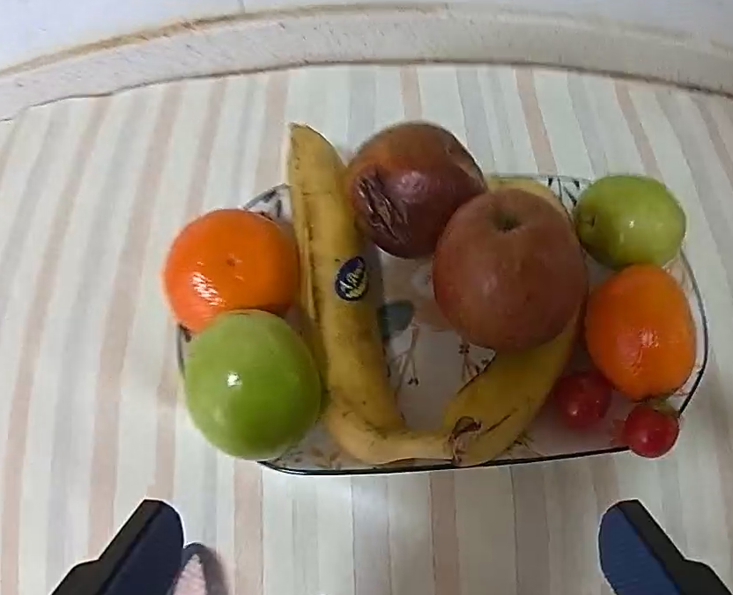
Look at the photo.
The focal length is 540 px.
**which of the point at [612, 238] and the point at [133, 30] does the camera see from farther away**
The point at [133, 30]

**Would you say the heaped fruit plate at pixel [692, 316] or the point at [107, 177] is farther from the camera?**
The point at [107, 177]

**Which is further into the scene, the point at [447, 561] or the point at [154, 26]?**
The point at [154, 26]

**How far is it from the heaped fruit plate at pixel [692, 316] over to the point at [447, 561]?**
164 millimetres

